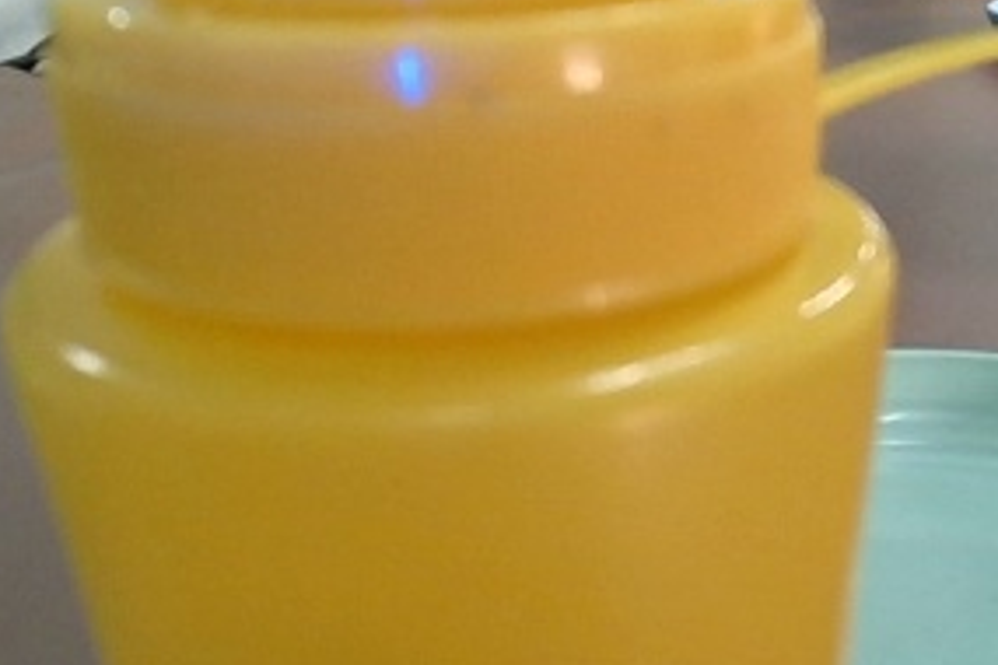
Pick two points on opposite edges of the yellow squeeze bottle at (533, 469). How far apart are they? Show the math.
Physical size ~ 4.2 cm
Opposite edges: (25, 412), (860, 507)
Size in pixels = sqrt((860 - 25)**2 + (507 - 412)**2) = 840 px
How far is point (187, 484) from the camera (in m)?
0.061
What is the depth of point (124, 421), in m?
0.061
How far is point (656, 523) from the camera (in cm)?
6.4
